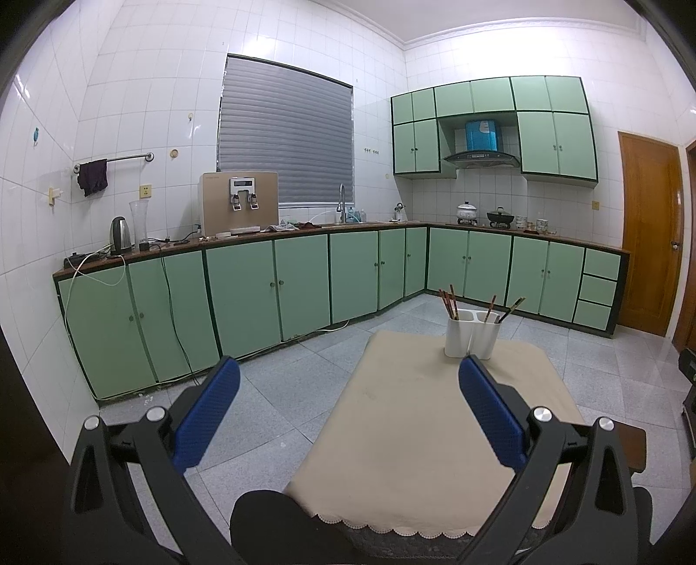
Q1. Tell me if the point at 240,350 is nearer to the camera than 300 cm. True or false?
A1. True

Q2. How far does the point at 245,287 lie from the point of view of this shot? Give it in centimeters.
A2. Along the camera's viewing axis, the point at 245,287 is 150.0 cm out.

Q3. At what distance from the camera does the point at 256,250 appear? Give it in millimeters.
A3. The z-distance from the camera to the point at 256,250 is 1511 mm.

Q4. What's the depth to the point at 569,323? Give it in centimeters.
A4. The camera is separated from the point at 569,323 by 181.1 cm.

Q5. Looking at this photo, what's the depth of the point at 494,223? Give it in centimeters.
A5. The range from the camera to the point at 494,223 is 245.3 cm.

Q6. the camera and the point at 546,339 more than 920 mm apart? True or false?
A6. True

